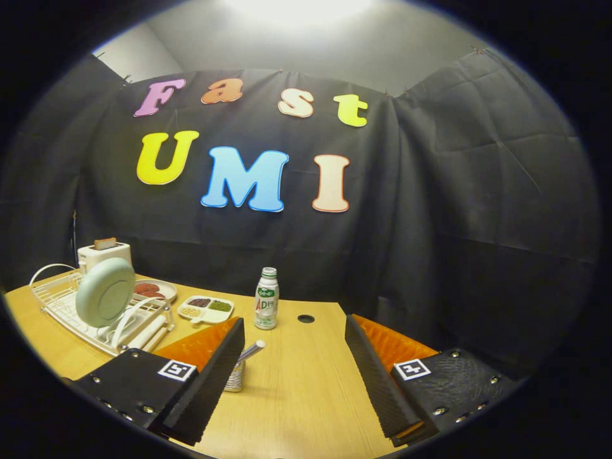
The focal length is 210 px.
- camera-to-point at (387,251) distance (m): 0.900
- the green label near (266,299) range from camera (m): 0.490
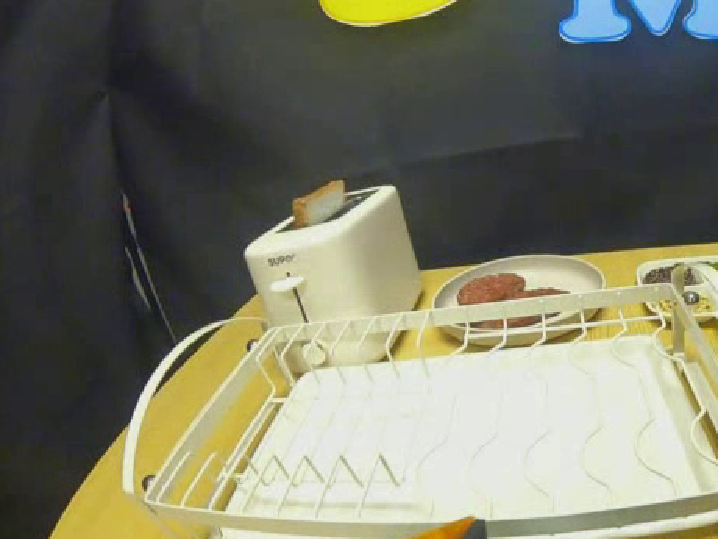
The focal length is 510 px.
- camera-to-point at (369,344) distance (m): 0.539
- the point at (359,178) range from camera (m): 0.888
